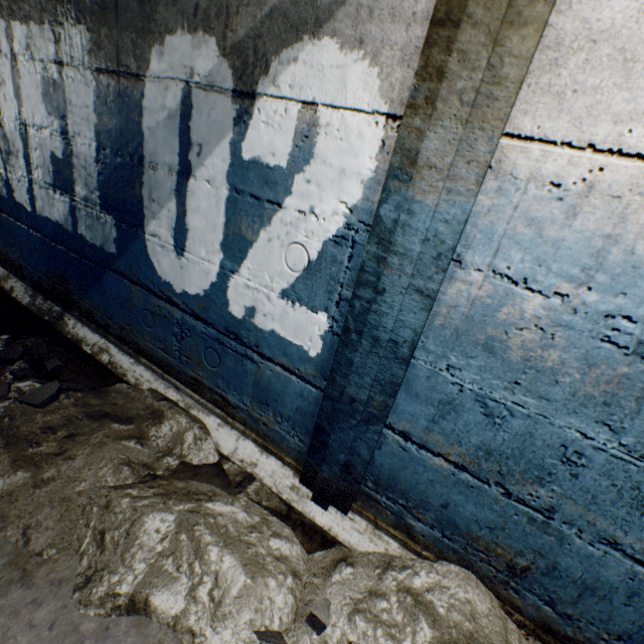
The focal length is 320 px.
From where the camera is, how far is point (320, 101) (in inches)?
40.4

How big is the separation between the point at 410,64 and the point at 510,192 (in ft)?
1.46

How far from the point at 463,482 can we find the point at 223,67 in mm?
1709

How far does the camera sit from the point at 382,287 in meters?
1.02

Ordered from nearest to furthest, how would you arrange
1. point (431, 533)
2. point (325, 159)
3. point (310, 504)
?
1. point (325, 159)
2. point (431, 533)
3. point (310, 504)

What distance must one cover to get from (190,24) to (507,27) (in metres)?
1.10

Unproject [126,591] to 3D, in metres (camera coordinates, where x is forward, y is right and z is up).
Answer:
(1.06, -0.65, -0.89)

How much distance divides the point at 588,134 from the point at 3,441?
233 centimetres

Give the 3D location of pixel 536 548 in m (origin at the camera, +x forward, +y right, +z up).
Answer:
(1.06, 0.71, -0.75)

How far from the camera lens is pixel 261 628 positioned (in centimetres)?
103

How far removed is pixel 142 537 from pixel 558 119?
1.79m

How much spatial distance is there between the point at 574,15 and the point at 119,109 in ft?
5.63

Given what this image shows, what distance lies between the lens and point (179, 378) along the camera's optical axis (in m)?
1.82

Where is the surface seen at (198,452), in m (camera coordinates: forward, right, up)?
(1.61, -0.62, -0.65)

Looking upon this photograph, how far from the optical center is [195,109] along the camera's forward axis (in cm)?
128

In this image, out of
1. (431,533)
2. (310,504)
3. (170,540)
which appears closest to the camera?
(170,540)

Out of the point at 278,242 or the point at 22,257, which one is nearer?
the point at 278,242

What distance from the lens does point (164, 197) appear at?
1.50 metres

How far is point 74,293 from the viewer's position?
85.5 inches

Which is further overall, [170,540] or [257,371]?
[257,371]

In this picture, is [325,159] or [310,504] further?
[310,504]

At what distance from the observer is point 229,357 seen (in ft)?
5.13

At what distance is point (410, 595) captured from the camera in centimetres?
117
